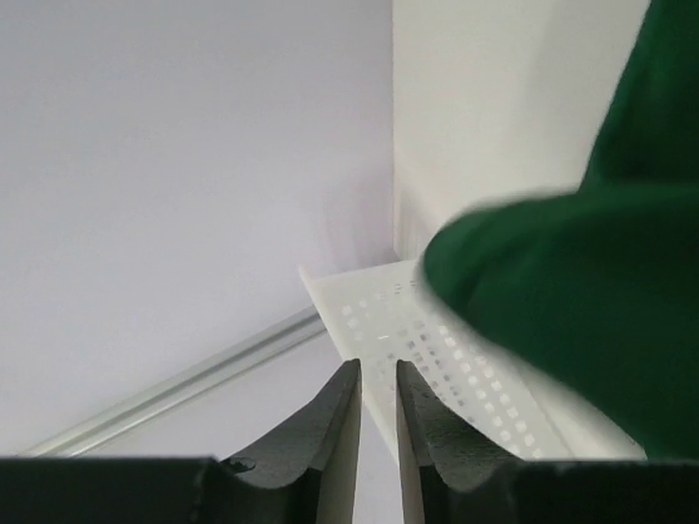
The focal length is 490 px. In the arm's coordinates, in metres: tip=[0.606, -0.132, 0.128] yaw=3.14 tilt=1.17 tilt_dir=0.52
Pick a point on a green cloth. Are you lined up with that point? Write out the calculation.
Green cloth: at (687, 174)
Going straight down, the gripper lands at: (661, 224)
Offset right in the image ≈ -0.008 m, after correcting for the viewing angle (in raw pixels, the point is right of the landing spot)
Offset up in the image ≈ 0.020 m
Image right, in the arm's axes = (cos(yaw), sin(yaw)) = (cos(3.14), sin(3.14)) = (-1.000, 0.002)
Image up, in the arm's axes = (-sin(yaw), cos(yaw)) = (-0.002, -1.000)
Move = offset right × image right + offset up × image up = -0.008 × (-1.000, 0.002) + 0.020 × (-0.002, -1.000) = (0.008, -0.020) m
New position = tip + move = (0.606, -0.132) + (0.008, -0.020) = (0.614, -0.152) m
Distance to move = √(0.008² + (-0.020)²) = 0.022 m
Lined up (within 0.02 m)? 0.022 ≥ 0.02, so no
